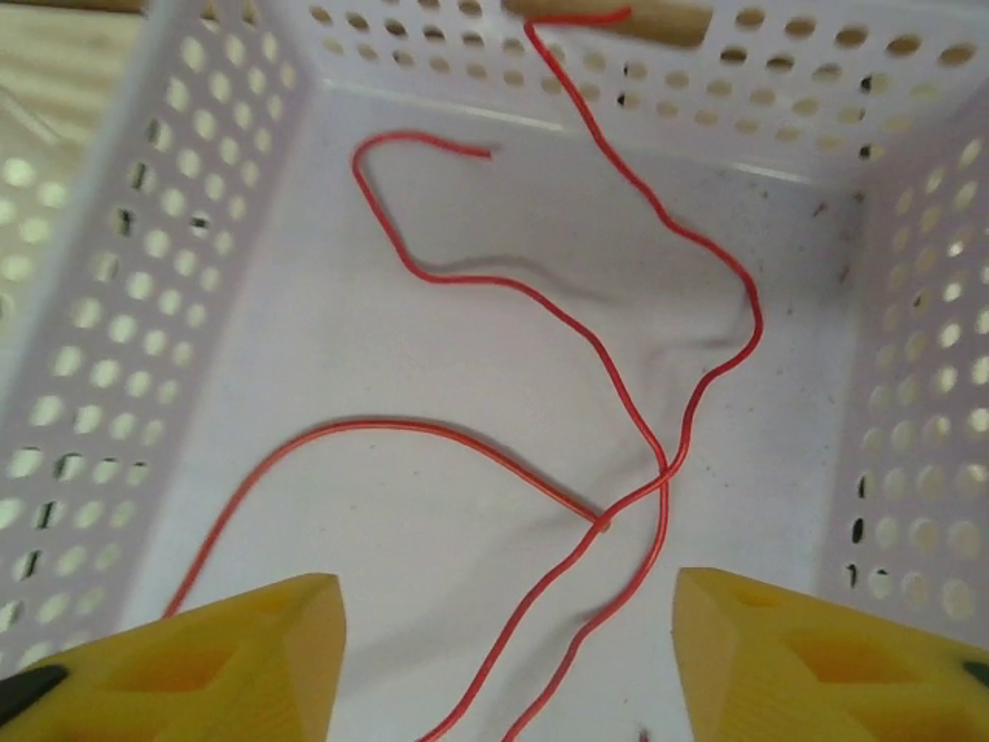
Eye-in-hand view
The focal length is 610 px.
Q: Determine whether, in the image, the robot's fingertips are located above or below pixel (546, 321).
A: The robot's fingertips appear below pixel (546, 321) in the image.
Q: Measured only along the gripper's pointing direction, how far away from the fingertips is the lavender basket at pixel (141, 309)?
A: Still 115 mm.
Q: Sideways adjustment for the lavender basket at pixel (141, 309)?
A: Roughly 115 mm left for the lavender basket at pixel (141, 309).
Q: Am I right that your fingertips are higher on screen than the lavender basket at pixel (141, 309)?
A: No.
